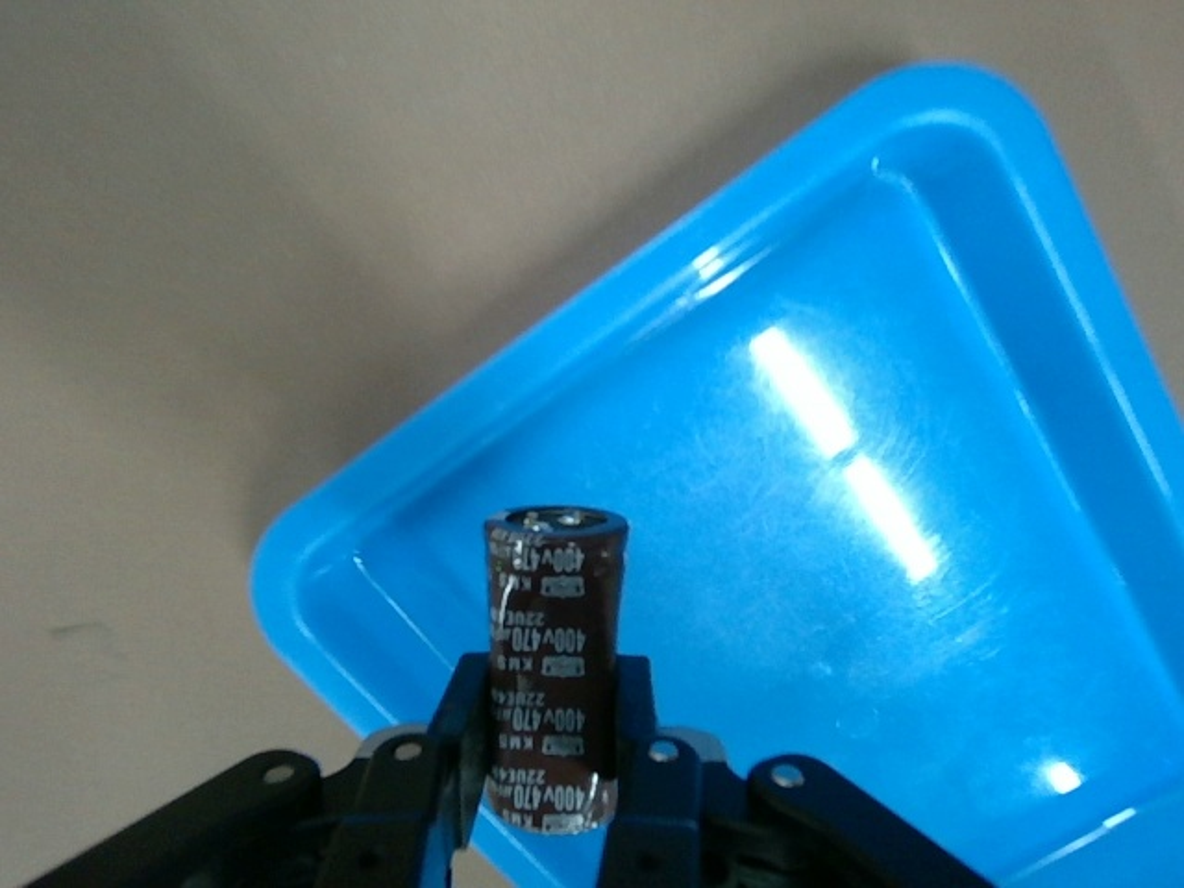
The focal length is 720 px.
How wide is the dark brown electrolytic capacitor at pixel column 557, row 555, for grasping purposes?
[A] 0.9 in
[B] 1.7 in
[A]

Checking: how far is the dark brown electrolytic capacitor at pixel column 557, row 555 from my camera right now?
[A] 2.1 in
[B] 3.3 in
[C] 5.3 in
[C]

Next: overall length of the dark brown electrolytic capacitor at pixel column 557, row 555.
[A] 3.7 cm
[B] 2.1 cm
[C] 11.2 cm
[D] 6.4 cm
[D]

